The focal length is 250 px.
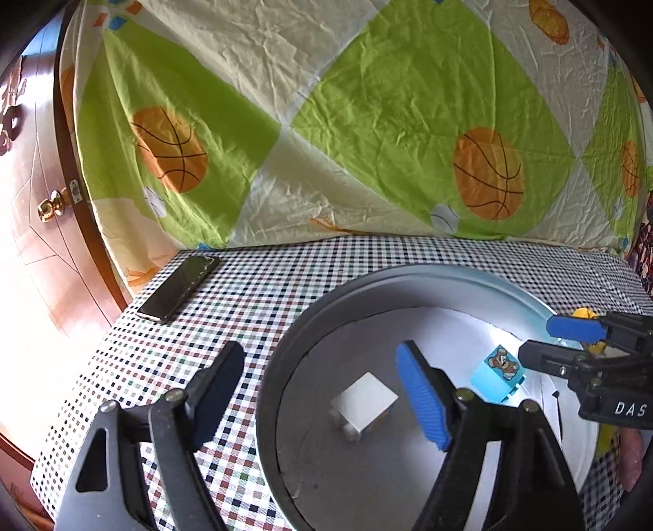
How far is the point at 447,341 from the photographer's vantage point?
227mm

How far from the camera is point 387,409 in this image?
0.508ft

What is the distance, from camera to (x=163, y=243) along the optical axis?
1.446 feet

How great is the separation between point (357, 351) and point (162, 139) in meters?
0.414

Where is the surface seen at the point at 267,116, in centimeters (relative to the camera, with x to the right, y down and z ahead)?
(-7.5, -23.5, 29.9)

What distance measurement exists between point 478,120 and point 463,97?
41mm

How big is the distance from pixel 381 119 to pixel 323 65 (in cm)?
11.0

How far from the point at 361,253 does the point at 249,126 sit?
10.34 inches

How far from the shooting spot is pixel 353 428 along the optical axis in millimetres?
144

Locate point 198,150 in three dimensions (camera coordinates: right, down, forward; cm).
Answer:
(-18.7, -20.0, 31.9)

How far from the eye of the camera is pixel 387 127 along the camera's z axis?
0.287 m

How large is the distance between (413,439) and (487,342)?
0.135 metres

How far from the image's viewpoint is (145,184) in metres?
0.345

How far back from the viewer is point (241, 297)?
32.4 cm

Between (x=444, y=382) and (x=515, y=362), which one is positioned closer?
(x=444, y=382)

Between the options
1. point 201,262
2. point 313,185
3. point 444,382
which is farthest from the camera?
point 201,262

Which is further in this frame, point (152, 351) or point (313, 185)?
point (313, 185)

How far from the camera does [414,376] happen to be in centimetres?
9.2

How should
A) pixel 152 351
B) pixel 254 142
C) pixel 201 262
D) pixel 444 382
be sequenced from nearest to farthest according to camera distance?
pixel 444 382 → pixel 152 351 → pixel 254 142 → pixel 201 262

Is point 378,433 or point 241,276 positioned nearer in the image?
point 378,433

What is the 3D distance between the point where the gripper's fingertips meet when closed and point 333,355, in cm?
10.2

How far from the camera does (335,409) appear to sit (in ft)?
0.508

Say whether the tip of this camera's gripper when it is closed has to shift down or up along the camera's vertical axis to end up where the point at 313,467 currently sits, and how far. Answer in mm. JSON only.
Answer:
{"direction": "down", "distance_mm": 100}

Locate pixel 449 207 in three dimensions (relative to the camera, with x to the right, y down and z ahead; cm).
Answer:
(21.6, -11.9, 36.1)

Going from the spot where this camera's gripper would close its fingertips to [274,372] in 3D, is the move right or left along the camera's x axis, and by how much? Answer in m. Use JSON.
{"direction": "left", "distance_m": 0.032}

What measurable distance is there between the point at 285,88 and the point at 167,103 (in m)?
0.191

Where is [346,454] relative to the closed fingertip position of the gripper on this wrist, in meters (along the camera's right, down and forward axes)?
(0.021, 0.095, 0.021)
